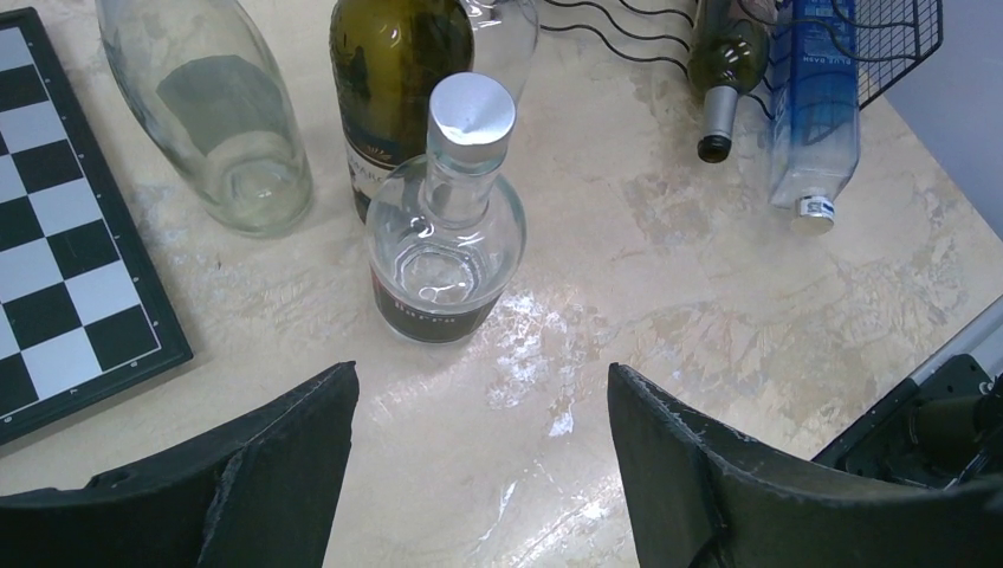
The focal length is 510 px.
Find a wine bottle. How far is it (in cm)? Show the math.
Position in the image: (729, 56)
Endpoints: (688, 73), (756, 84)
Size in the image = √((756 - 688)² + (84 - 73)²) = 69 px
Actual size ≈ 6.2 cm
Depth = focal length × actual size / size in the image = 510 × 6.2 / 69 = 45.8 cm
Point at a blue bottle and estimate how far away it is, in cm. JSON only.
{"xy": [816, 105], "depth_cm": 46.6}
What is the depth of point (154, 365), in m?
0.336
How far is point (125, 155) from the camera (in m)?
0.396
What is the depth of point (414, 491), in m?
0.365
